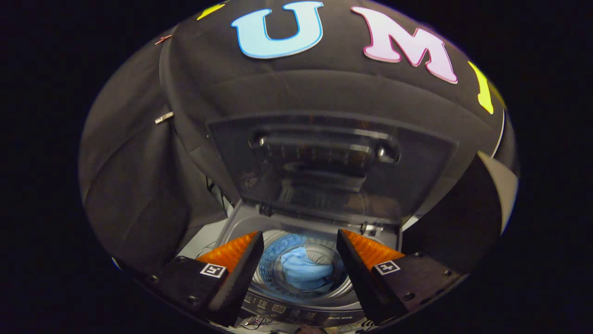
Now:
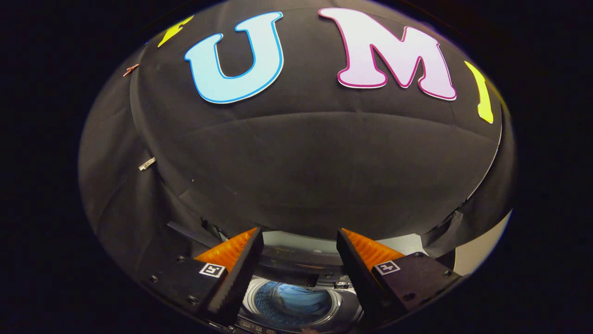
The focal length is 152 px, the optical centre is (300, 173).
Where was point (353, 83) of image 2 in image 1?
[375, 56]
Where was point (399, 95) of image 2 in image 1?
[410, 70]
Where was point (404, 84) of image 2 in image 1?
[414, 63]
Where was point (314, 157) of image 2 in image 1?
[338, 108]
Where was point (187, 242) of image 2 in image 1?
[187, 207]
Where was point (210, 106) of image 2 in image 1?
[249, 61]
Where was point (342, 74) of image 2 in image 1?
[367, 49]
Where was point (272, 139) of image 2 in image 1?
[303, 90]
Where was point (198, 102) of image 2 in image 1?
[237, 58]
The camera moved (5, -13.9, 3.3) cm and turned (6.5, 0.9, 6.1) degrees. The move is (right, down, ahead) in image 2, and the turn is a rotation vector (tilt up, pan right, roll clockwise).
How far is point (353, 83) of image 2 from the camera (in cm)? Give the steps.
Same point in image 1: (375, 56)
Lens distortion: too large to triangulate
Depth ~ 26.7 cm
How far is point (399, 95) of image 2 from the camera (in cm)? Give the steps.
Same point in image 1: (410, 70)
Lens distortion: too large to triangulate
Depth ~ 25.4 cm
